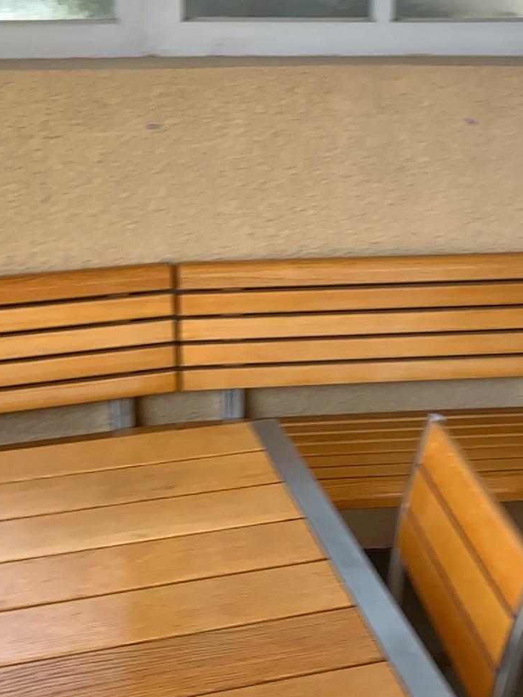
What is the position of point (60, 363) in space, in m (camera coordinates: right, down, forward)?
(-0.46, 0.03, 2.63)

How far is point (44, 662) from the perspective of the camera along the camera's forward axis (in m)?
1.41

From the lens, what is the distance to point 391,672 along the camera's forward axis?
1.39 metres

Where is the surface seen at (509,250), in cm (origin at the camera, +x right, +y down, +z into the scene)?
(61, -24, 278)

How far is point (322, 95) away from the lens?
262 centimetres

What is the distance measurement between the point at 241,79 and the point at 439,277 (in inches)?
26.2

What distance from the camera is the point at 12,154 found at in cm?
254

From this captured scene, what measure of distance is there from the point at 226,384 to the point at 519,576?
4.18 feet

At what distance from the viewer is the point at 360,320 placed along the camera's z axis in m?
2.73

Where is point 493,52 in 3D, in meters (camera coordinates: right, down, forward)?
(0.55, -0.70, 2.62)

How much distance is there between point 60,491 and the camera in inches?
70.9

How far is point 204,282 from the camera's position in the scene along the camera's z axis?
2.65 m

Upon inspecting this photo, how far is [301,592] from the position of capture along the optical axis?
155 centimetres

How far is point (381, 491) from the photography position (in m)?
2.37
